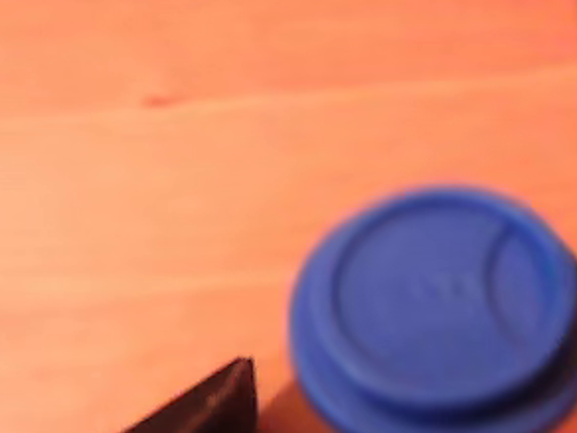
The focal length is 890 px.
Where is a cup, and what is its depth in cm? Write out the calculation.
Pixel: (447, 313)
Opposite edges: (328, 424), (575, 259)
Size in pixels = √((575 − 328)² + (424 − 259)²) = 297 px
True size ≈ 3.4 cm
Distance from the camera = focal length × true size / size in pixels = 890 × 3.4 / 297 = 10.2 cm
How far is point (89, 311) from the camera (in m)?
0.151
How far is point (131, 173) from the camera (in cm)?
17.2
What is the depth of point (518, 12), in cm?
20.3
